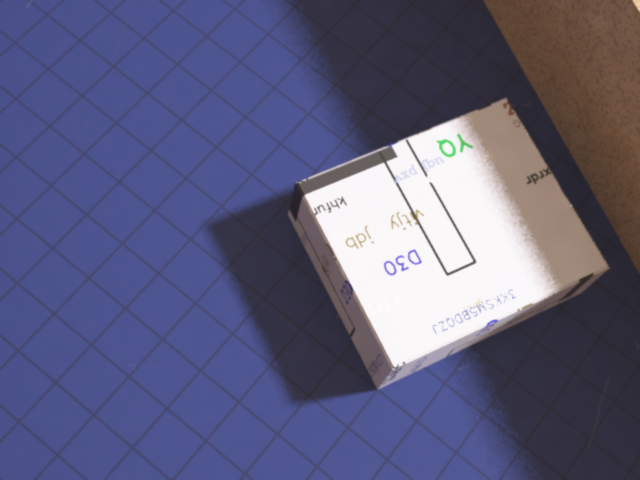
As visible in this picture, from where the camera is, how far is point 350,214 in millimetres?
319

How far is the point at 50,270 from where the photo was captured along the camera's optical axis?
329 mm

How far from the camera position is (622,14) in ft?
1.021

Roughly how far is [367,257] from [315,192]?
0.027m

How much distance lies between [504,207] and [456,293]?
35 millimetres

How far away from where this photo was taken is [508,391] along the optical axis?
0.333 m

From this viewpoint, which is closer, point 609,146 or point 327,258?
point 327,258

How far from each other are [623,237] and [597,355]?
4.5 centimetres

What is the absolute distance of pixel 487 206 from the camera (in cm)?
32.6

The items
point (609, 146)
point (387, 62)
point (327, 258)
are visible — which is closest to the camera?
point (327, 258)

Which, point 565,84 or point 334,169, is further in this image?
point 565,84

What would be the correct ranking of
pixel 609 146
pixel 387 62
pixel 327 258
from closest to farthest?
pixel 327 258, pixel 609 146, pixel 387 62

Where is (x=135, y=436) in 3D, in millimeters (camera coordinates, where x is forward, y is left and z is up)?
(313, 57, -61)

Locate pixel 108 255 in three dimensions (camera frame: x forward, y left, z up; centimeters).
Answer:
(33.4, 7.0, -0.5)

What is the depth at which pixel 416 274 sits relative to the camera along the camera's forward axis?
1.032 feet

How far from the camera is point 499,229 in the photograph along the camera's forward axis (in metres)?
0.324

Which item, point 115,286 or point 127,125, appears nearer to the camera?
point 115,286

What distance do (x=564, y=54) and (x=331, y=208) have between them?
0.102 meters

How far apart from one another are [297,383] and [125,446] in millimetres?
58

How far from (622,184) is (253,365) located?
0.140 m

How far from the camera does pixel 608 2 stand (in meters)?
0.316

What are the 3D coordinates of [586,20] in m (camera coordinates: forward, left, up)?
(0.330, -0.087, 0.072)

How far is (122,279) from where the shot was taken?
1.087ft
